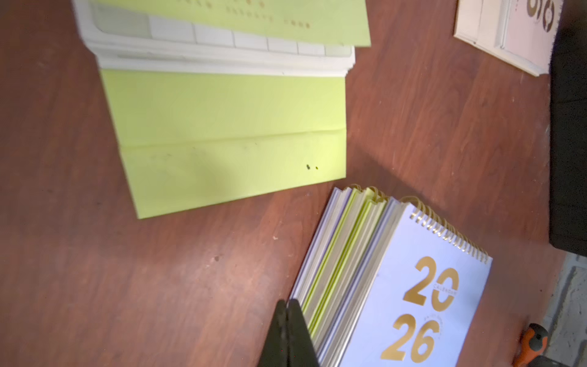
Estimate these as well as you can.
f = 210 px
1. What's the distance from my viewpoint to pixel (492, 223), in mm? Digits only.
312
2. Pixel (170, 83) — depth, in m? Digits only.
0.120
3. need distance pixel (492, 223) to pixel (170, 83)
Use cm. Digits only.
43.9
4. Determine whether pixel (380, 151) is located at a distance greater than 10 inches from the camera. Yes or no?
no
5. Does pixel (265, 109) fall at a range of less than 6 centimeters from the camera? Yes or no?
no
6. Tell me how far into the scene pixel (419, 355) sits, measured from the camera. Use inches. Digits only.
7.1
